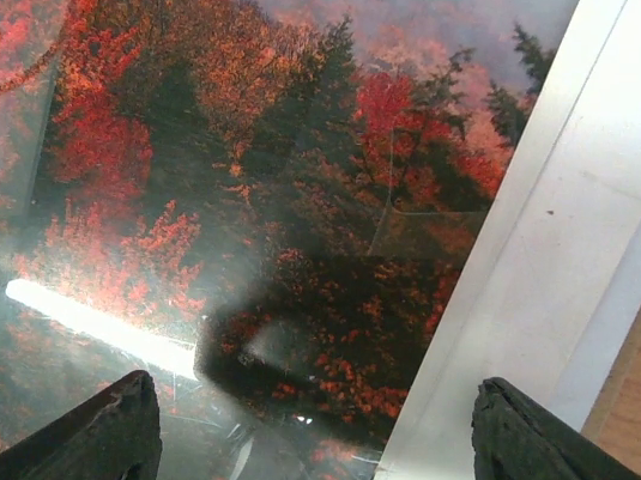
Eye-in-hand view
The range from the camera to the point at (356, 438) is 10 centimetres.
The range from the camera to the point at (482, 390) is 9 centimetres.
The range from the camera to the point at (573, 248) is 9 centimetres.
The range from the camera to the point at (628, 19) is 8 centimetres.
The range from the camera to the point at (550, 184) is 9 centimetres.
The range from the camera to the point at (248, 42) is 10 centimetres.
